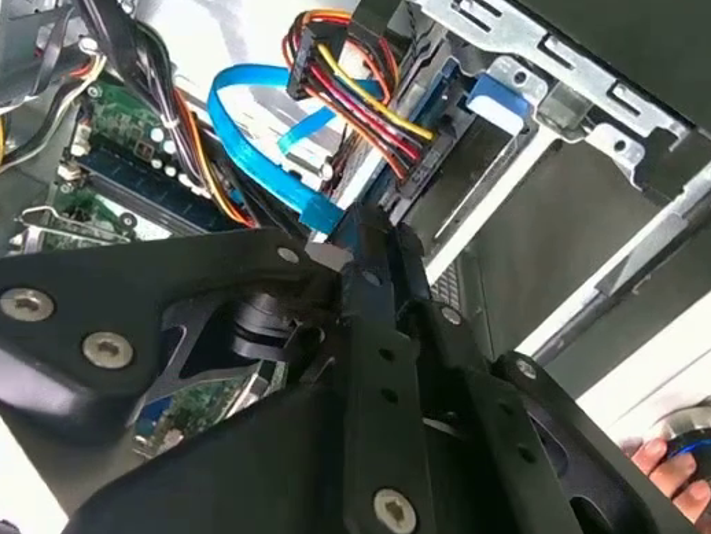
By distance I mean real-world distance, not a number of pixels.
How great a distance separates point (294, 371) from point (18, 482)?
5.5cm

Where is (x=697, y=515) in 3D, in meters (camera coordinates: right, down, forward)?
(0.247, 0.180, 0.393)

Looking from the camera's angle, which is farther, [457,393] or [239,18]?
[239,18]

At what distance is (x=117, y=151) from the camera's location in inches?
13.08

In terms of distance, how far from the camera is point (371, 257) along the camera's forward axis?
0.132m

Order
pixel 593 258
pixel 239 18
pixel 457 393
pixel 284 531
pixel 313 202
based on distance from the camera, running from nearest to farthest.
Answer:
1. pixel 284 531
2. pixel 457 393
3. pixel 313 202
4. pixel 593 258
5. pixel 239 18

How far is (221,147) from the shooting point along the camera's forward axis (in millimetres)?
277

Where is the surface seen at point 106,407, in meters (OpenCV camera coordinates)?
(-0.031, 0.018, 0.067)

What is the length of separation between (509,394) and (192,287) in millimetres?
60

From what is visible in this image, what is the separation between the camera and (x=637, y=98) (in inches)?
5.63

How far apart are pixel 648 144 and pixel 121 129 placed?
288 millimetres

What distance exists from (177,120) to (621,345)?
0.216m

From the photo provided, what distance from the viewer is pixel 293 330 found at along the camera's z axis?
4.44 inches

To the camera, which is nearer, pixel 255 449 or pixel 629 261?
pixel 255 449

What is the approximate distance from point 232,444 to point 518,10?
0.121 m

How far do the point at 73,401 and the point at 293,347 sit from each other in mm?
52

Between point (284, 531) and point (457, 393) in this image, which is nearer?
point (284, 531)

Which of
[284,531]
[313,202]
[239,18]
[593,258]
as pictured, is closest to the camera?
[284,531]

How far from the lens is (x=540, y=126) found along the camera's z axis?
164 mm

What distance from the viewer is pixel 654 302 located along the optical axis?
17.1cm

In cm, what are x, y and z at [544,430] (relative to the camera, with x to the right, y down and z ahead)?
(3.8, 3.3, 11.0)

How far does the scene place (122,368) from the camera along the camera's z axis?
71 millimetres

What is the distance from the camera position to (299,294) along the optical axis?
0.113m
